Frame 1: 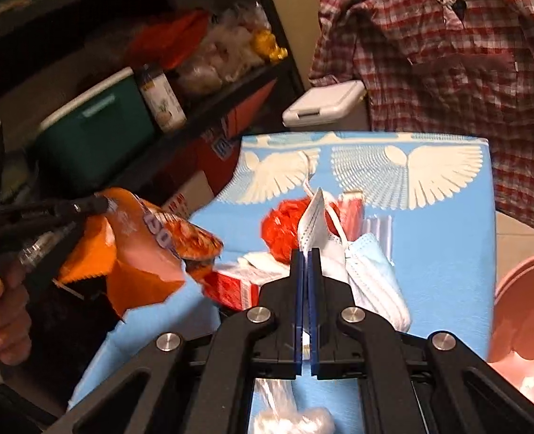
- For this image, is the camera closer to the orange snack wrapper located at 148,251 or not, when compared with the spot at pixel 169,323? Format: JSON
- {"answer": true}
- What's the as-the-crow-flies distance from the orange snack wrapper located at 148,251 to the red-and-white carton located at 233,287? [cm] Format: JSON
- {"answer_cm": 9.9}
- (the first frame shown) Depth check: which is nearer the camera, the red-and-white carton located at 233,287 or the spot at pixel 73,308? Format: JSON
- {"answer": "red-and-white carton located at 233,287"}
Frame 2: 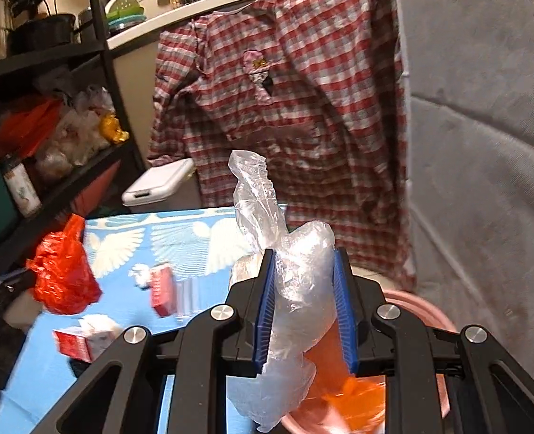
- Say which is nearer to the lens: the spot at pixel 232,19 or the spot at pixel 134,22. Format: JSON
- {"answer": "spot at pixel 232,19"}
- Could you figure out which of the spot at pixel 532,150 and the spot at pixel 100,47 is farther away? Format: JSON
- {"answer": "spot at pixel 100,47"}
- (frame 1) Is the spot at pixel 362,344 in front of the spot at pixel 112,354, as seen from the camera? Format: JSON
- {"answer": true}
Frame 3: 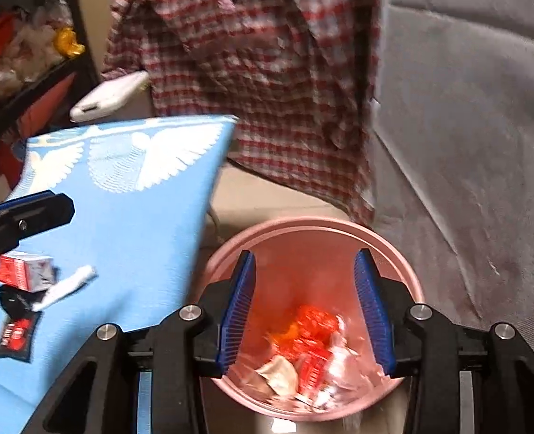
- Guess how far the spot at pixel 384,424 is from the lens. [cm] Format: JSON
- {"answer_cm": 38.8}
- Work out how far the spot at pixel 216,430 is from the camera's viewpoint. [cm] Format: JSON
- {"answer_cm": 42.6}
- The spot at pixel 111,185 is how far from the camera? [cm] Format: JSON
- {"answer_cm": 42.0}
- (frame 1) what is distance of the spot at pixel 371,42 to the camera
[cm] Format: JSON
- {"answer_cm": 66.2}
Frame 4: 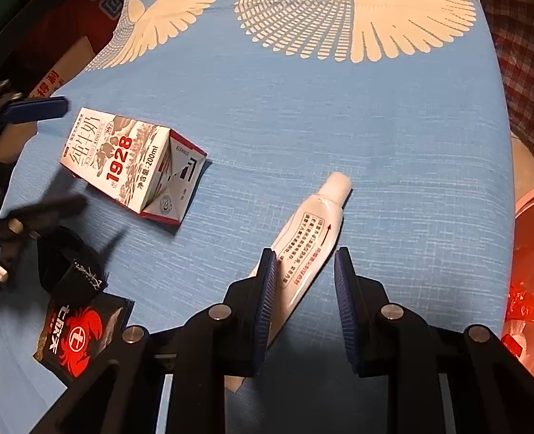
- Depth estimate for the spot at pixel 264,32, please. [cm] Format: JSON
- {"answer_cm": 23.3}
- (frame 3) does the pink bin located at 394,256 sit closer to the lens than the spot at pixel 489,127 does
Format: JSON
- {"answer": false}
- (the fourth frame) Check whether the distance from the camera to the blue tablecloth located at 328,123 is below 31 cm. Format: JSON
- {"answer": true}
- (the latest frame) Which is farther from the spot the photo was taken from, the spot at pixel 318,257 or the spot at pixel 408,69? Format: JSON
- {"answer": "spot at pixel 408,69"}
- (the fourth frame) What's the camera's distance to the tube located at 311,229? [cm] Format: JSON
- {"answer_cm": 13.3}
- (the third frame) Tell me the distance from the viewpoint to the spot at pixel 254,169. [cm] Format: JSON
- {"answer_cm": 86.5}
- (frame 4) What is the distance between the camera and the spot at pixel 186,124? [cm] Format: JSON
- {"answer_cm": 20.4}
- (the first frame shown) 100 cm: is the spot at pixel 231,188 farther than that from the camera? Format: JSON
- {"answer": false}
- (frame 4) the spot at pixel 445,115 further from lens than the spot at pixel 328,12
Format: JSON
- {"answer": false}
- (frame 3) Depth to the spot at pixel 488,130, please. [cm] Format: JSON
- {"answer_cm": 14.8}
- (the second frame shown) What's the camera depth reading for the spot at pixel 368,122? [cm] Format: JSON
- {"answer_cm": 45.8}
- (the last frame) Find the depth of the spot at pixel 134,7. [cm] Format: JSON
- {"answer_cm": 32.3}
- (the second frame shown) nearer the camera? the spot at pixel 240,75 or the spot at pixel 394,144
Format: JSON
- {"answer": "spot at pixel 394,144"}
